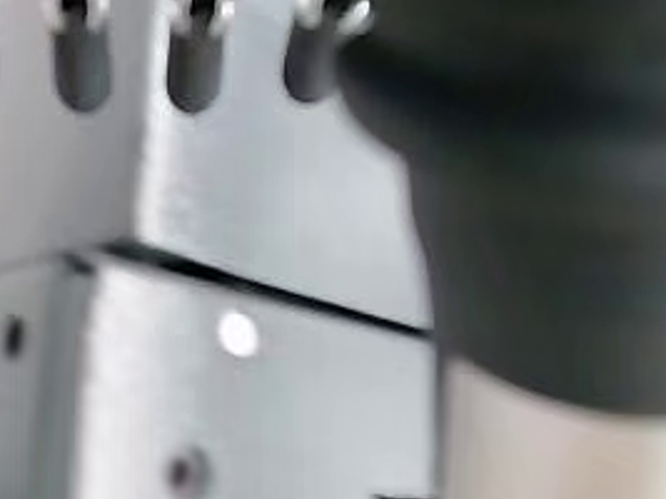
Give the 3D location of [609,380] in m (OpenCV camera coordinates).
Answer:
(0.023, 0.011, 0.071)

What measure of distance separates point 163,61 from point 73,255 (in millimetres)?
51

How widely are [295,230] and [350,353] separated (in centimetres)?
3.8

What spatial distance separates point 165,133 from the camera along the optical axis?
0.181 meters

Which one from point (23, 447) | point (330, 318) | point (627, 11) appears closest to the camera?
point (627, 11)

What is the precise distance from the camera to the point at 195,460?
0.565 ft

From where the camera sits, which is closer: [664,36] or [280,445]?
[664,36]

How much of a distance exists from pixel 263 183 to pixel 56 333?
6.7 cm

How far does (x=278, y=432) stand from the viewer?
194 millimetres

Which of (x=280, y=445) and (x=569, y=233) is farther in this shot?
(x=280, y=445)

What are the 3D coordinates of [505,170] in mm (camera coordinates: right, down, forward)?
(12, -6, 64)

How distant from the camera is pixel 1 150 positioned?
22.7 cm

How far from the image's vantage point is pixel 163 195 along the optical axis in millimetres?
177

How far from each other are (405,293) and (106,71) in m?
0.119

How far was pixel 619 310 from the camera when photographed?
68 millimetres

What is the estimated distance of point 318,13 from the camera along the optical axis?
0.151 m

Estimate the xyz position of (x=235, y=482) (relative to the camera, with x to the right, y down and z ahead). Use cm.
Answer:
(-2.2, 5.5, 18.0)

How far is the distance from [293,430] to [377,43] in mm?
144

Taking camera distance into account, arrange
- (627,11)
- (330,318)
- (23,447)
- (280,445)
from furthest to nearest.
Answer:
(330,318) > (280,445) > (23,447) > (627,11)

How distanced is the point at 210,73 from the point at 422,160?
0.109 meters

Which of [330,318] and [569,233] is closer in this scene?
[569,233]

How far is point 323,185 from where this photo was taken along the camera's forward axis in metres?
0.226

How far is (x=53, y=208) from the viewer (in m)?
0.191
